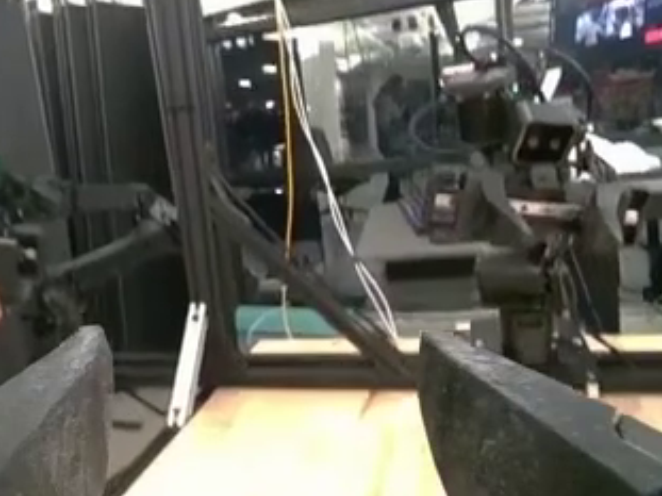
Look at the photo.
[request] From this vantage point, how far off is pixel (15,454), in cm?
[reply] 6.2
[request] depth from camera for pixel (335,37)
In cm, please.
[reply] 362.5
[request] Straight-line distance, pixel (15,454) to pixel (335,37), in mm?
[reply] 3734
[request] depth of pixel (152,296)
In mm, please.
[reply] 3059
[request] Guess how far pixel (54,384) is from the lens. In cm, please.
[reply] 7.9
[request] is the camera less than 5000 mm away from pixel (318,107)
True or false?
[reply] true
